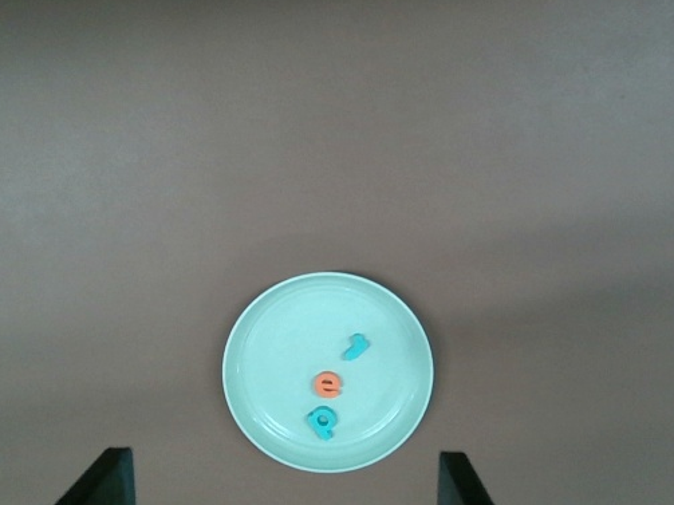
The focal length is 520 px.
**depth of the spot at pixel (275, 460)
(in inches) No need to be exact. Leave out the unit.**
20

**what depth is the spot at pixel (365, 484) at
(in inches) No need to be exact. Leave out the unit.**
21

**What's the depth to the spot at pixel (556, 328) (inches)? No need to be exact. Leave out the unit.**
20

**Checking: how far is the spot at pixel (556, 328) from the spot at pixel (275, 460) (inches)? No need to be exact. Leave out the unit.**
12

